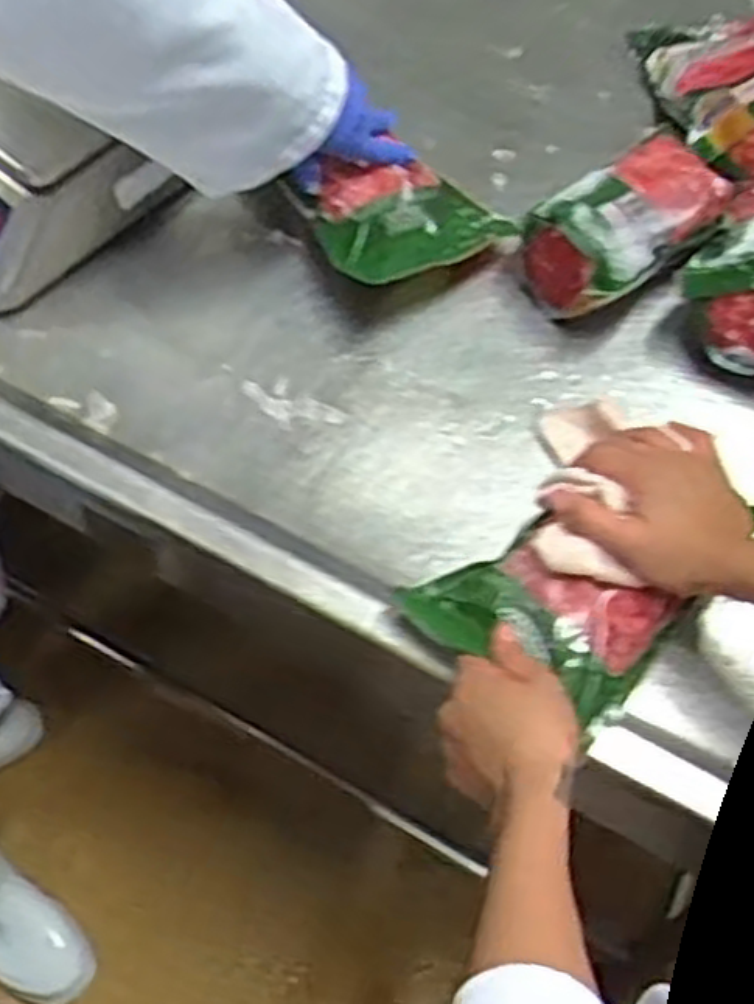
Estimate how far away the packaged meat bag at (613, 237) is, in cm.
92.0
